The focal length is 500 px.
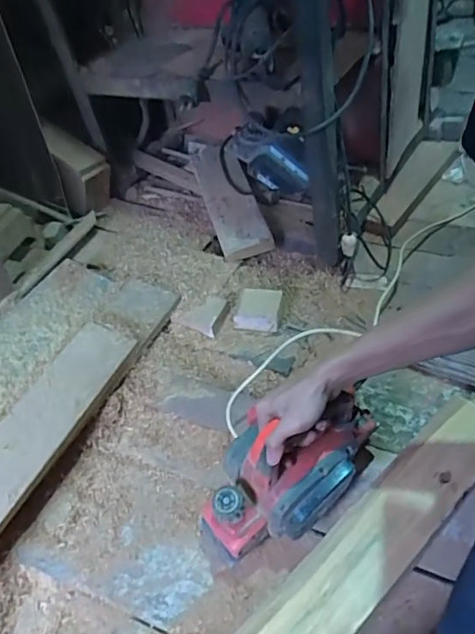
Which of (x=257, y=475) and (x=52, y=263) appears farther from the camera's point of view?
(x=52, y=263)

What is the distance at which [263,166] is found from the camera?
1074 mm

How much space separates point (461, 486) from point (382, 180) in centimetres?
74.9

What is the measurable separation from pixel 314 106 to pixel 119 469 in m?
0.671

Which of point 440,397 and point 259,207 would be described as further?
point 259,207

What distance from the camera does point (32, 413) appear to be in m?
0.759

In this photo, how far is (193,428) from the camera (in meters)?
0.793

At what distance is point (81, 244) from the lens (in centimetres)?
110.6

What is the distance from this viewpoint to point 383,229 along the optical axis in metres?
1.106

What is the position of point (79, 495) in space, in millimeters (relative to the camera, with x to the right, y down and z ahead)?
(-241, 272, 753)

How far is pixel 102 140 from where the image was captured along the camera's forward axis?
125.7 cm

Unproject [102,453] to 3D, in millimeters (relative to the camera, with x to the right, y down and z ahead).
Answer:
(-216, 219, 794)

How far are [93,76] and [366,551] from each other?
1017mm

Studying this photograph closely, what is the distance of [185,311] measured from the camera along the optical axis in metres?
0.916

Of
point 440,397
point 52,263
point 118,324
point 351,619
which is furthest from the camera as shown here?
point 52,263

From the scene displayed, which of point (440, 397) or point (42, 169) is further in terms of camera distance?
point (42, 169)

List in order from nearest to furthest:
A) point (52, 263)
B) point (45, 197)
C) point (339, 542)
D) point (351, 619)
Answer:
point (351, 619)
point (339, 542)
point (52, 263)
point (45, 197)

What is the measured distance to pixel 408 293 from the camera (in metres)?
0.996

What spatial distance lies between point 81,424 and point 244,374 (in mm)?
274

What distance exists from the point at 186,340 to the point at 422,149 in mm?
823

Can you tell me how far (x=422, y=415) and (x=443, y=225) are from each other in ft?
1.663

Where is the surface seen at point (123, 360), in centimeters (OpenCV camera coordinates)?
(-18.7, 7.3, 82.4)

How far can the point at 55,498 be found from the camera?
752mm
